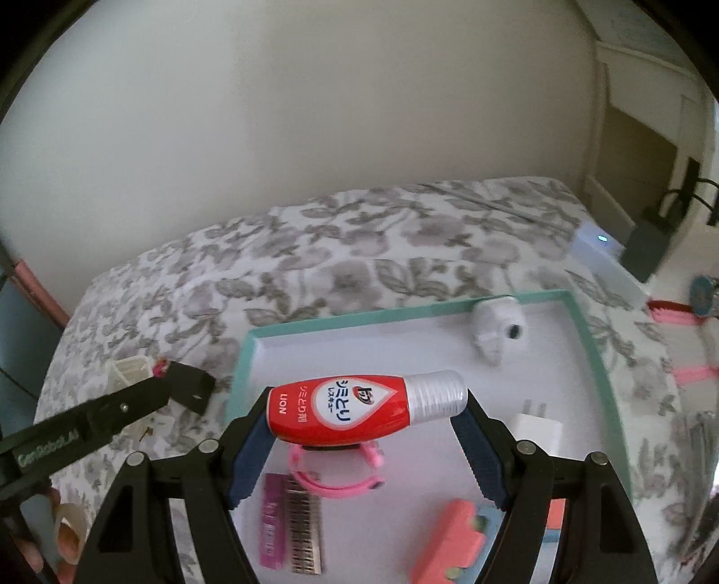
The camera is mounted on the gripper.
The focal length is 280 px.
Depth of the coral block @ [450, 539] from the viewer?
118 mm.

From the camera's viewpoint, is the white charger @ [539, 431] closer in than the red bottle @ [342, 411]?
No.

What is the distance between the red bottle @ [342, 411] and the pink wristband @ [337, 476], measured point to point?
118 mm.

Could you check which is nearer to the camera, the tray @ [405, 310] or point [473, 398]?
Point [473, 398].

